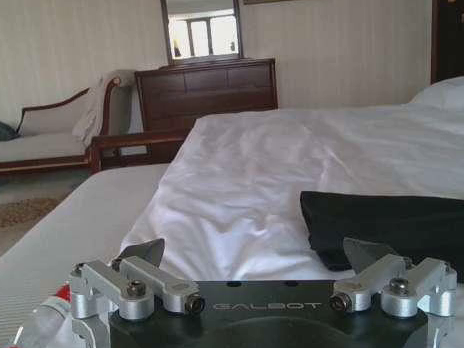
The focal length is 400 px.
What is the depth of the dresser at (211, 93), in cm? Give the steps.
Actual span ≈ 113.7 cm
Opposite edges: (140, 101), (275, 87)
Apparent span = √((275 − 140)² + (101 − 87)²) = 136 px
Distance from the camera = focal length × actual span ÷ apparent span = 400 × 113.7 ÷ 136 = 334.4 cm
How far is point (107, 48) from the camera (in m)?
3.657
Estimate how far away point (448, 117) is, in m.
1.257
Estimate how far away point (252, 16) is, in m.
3.647
